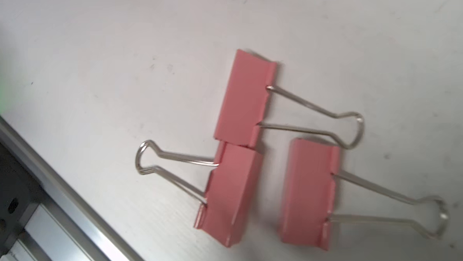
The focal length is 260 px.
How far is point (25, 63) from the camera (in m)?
0.216
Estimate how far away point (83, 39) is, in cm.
20.5
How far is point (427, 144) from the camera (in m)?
0.139
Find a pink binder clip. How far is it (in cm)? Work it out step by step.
Position in the image: (315, 171)
Edge pixels: (284, 189), (448, 217)
Size in the image = √((448 − 284)² + (217 − 189)²) = 166 px
Physical size ≈ 8.3 cm
Depth = focal length × physical size ÷ size in the image = 260 × 8.3 ÷ 166 = 13.0 cm
